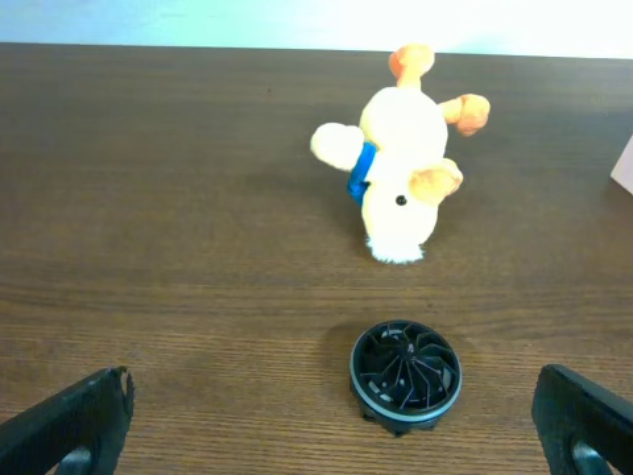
Is it more than 40 centimetres in a straight line from the gripper's fingertips to the yellow plush toy at x=391, y=151? Reply YES or NO.
NO.
Which way — left or right — should the gripper slide to line up with the small black round toy at x=405, y=363?
right
In the image, to move the small black round toy at x=405, y=363 to the yellow plush toy at x=391, y=151, is the direction down or up?
up
